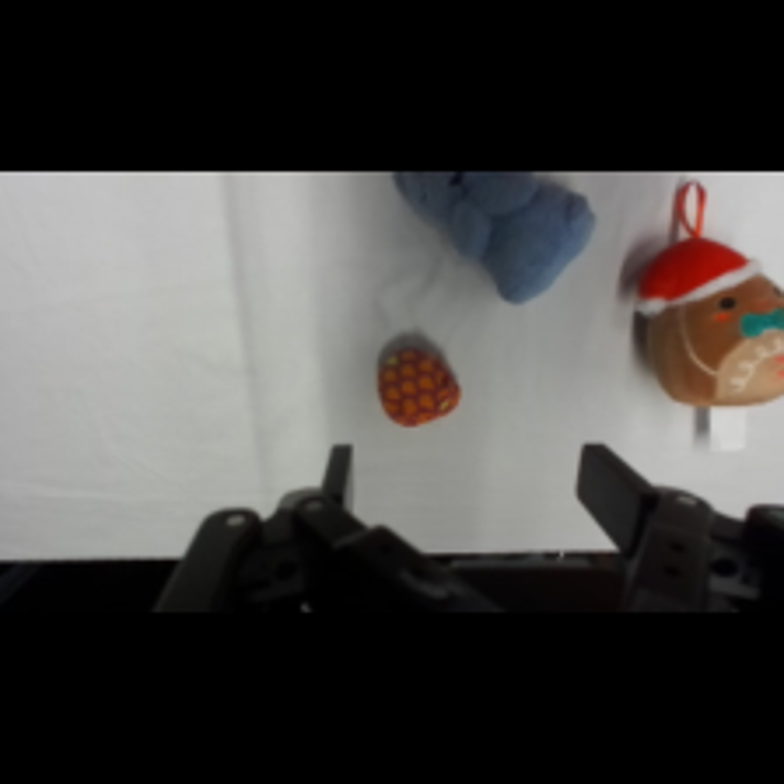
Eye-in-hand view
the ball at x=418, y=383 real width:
6 cm.
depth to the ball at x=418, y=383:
34 cm.
